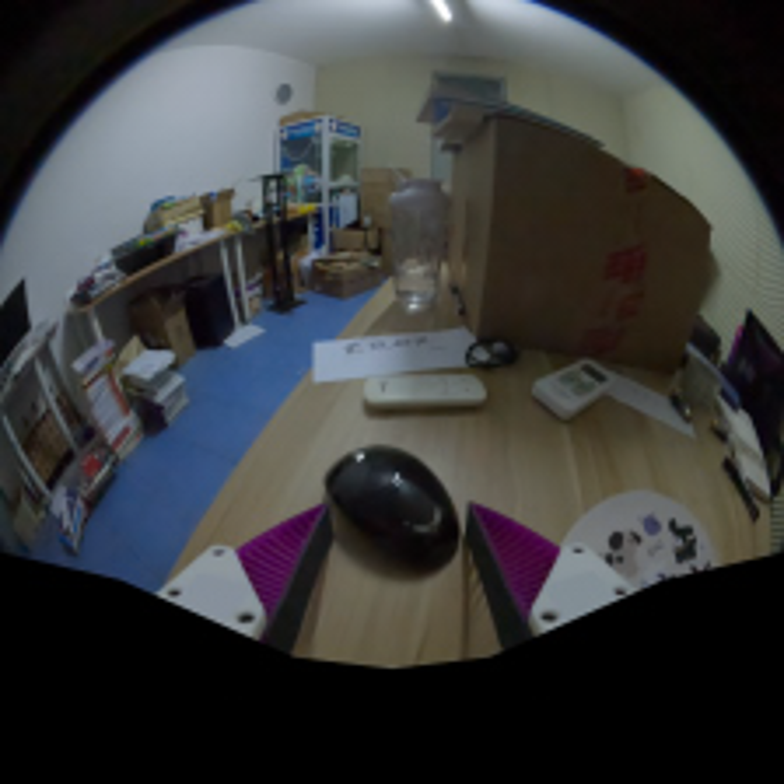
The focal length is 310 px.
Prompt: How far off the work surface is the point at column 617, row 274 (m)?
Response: 0.140

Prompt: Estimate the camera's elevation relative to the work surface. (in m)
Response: 0.195

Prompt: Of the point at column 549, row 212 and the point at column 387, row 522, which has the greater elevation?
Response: point at column 549, row 212

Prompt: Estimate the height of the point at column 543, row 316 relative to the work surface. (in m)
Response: 0.054

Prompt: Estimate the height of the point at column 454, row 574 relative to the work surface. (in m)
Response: 0.000

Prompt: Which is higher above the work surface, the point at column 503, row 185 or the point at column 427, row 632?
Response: point at column 503, row 185

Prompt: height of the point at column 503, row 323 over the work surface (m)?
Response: 0.036

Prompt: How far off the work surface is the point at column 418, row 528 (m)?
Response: 0.030

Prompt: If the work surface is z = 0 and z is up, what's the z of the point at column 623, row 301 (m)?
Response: 0.104

